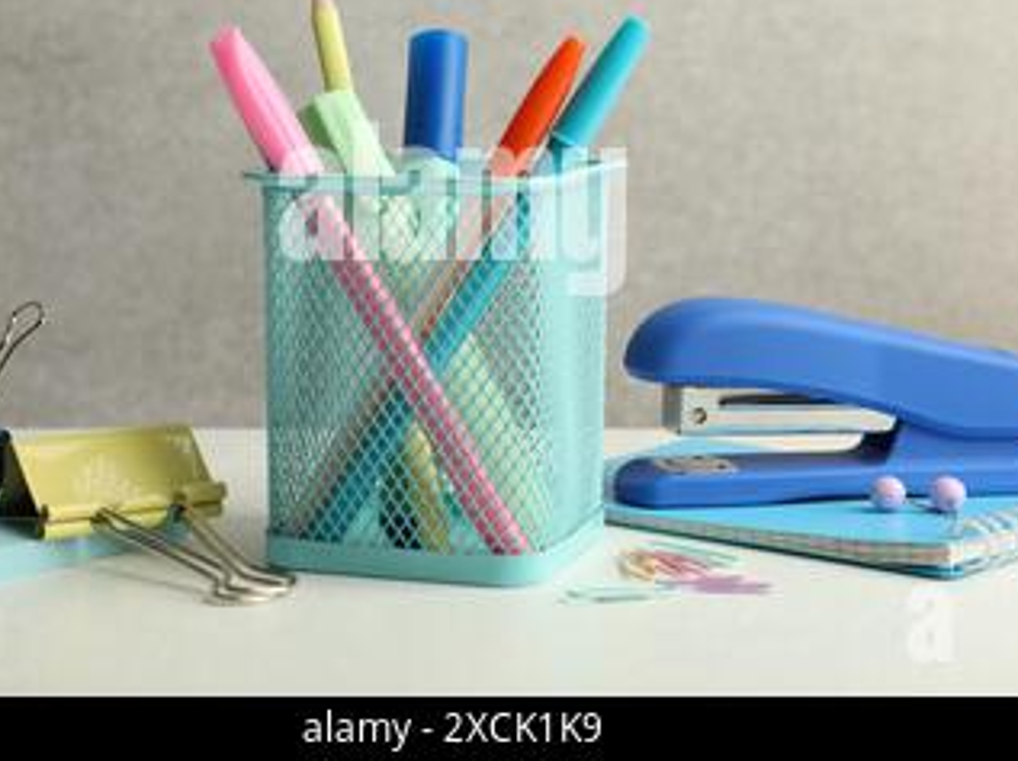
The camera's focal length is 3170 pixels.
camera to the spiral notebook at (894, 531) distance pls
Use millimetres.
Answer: The camera is 787 millimetres from the spiral notebook at (894, 531).
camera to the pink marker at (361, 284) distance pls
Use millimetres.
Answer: The camera is 744 millimetres from the pink marker at (361, 284).
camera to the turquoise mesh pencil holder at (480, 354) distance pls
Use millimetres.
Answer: The camera is 749 millimetres from the turquoise mesh pencil holder at (480, 354).
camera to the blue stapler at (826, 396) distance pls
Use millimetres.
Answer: The camera is 824 millimetres from the blue stapler at (826, 396).
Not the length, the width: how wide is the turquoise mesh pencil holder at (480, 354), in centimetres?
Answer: Close to 8.0 centimetres.
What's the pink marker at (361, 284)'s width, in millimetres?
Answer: Looks like 8 millimetres.
